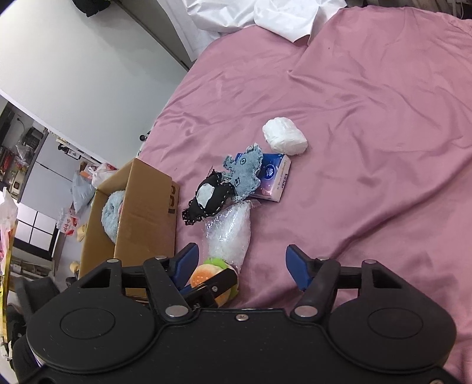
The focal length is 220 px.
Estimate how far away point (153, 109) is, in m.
1.410
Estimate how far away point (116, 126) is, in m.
1.230
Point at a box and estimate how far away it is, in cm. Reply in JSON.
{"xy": [273, 175], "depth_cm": 23.5}
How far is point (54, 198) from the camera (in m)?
1.790
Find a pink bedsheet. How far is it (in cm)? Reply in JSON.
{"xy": [377, 95], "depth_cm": 21.6}
